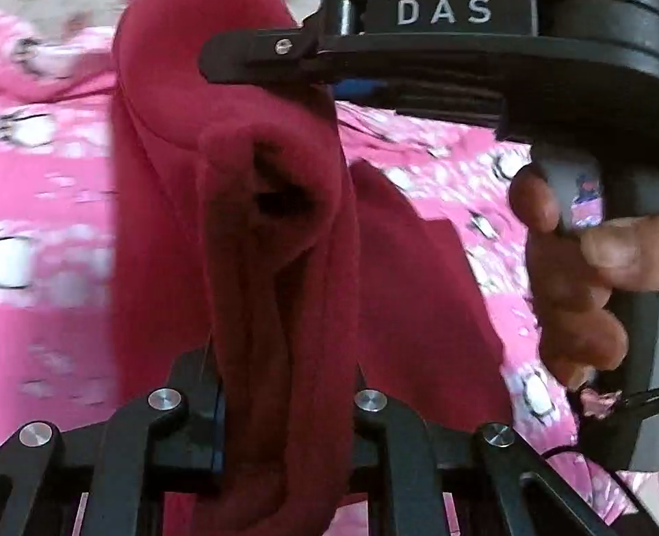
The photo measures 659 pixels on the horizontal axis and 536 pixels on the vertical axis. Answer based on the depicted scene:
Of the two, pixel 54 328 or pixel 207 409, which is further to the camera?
pixel 54 328

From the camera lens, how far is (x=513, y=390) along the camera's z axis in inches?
12.90

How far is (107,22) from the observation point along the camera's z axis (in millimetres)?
295

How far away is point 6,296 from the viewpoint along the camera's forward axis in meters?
0.177

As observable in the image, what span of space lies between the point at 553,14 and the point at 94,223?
0.862 feet

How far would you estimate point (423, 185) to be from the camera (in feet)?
1.608

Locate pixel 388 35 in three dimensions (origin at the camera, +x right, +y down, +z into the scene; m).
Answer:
(0.013, -0.046, 0.075)

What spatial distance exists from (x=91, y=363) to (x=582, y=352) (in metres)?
0.209

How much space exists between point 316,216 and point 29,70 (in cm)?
31.4

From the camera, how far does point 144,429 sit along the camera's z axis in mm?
70

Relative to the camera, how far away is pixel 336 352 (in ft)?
0.300

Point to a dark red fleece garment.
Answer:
(269,219)

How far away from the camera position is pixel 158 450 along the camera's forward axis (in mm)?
71

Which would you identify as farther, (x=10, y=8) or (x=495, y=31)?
(x=10, y=8)

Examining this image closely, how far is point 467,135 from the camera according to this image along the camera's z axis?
1.769 feet

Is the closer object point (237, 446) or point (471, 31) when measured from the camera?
point (471, 31)

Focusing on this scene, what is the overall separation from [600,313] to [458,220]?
376mm

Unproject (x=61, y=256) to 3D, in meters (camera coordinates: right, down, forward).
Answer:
(-0.155, -0.004, 0.210)
